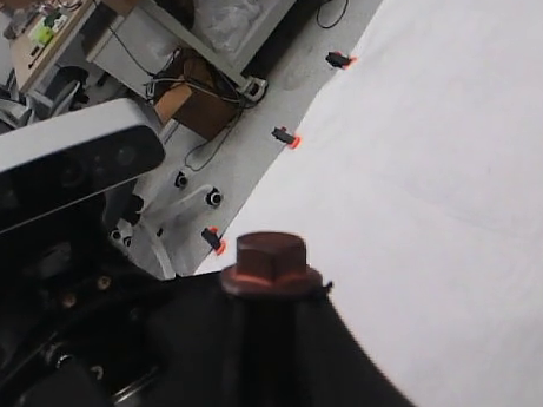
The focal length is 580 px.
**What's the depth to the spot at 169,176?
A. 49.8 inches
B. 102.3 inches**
B

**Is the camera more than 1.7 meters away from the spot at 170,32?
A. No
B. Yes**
B

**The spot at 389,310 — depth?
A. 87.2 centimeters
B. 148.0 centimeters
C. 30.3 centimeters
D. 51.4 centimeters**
D

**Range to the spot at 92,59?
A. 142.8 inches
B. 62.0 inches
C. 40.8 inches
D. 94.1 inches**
D

